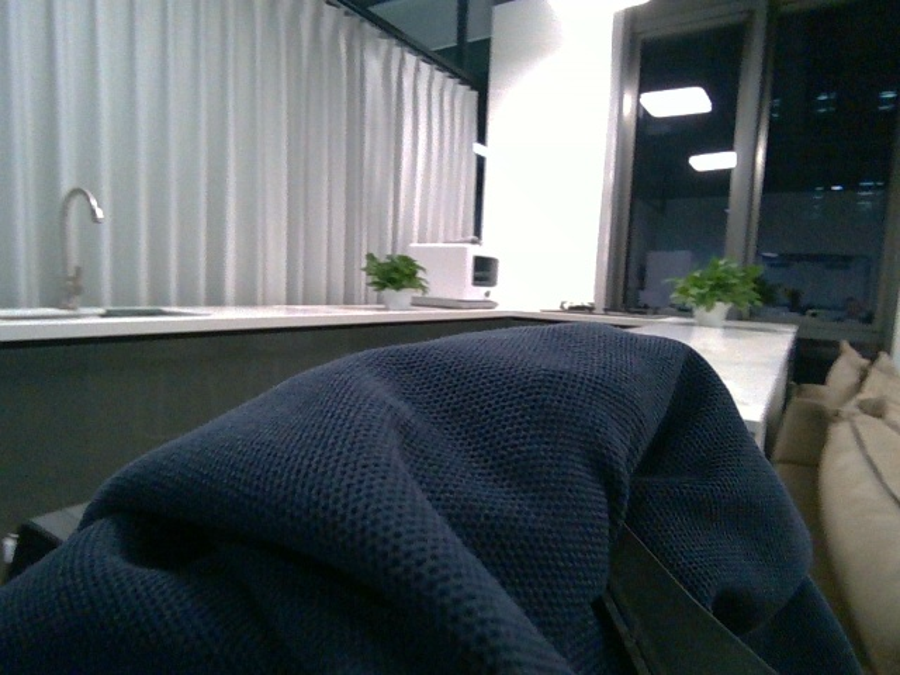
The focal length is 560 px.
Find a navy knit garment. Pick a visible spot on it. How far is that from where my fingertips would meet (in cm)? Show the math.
Where the fingertips would meet: pixel (494, 470), depth ≈ 10.0 cm
Navy knit garment: pixel (423, 480), depth ≈ 6.8 cm
Forward = object depth - fingertip depth = 6.8 - 10.0 = -3.2 cm
Right of the fingertips ≈ -1.1 cm
Down from the fingertips ≈ -0.6 cm
Distance = sqrt(forward^2 + right^2 + down^2) = sqrt((-3.2)^2 + (-1.1)^2 + (-0.6)^2) = 3.4 cm
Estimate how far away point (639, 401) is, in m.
0.089
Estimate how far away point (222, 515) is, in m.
0.065
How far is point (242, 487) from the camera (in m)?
0.065
